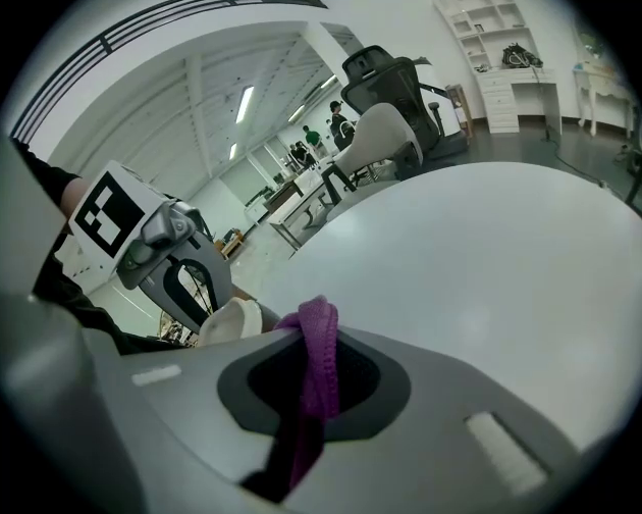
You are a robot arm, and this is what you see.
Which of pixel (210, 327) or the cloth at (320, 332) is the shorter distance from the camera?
the cloth at (320, 332)

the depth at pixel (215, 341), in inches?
approximately 5 in

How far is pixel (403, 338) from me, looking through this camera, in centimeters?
approximately 10 cm

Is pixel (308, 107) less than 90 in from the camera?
no

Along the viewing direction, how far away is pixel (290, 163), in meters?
approximately 4.47 m

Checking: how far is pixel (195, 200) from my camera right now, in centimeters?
approximately 371 cm

